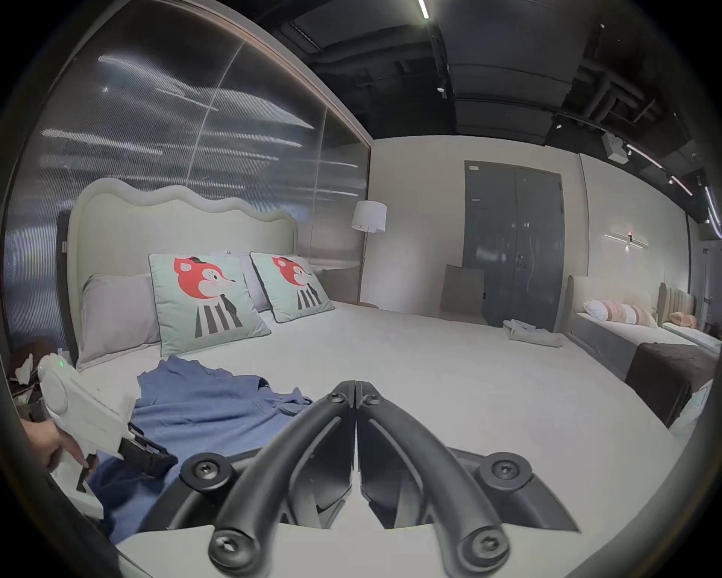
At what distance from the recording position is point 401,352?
0.72 m

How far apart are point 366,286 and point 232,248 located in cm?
209.4

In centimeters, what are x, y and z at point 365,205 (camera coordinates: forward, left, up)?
(215.1, -4.6, 89.6)

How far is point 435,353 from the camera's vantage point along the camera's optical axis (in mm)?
720

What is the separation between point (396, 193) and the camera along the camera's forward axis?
9.090ft

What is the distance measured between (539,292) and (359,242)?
99.86 inches

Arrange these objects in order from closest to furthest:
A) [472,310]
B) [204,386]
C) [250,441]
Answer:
[250,441] < [204,386] < [472,310]

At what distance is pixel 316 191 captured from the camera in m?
1.92

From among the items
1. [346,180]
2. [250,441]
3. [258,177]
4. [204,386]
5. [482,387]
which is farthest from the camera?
[346,180]

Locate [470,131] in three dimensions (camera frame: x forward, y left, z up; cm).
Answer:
(218.6, -152.0, 220.4)

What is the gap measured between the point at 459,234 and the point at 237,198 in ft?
8.12

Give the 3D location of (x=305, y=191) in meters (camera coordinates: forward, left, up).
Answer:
(1.768, 0.506, 0.898)

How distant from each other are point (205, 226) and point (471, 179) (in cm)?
294.2

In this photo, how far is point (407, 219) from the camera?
2742mm

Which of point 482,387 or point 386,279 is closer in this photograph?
point 482,387

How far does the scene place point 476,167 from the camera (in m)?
2.30

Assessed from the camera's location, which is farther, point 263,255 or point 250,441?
point 263,255

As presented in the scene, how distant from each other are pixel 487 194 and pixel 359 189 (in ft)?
5.65

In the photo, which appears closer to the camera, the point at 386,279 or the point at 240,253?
the point at 240,253

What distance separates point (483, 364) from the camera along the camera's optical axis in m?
0.61

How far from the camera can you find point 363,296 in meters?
3.04

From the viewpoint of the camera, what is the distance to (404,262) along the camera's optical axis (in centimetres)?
280.0

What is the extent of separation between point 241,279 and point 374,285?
7.488ft
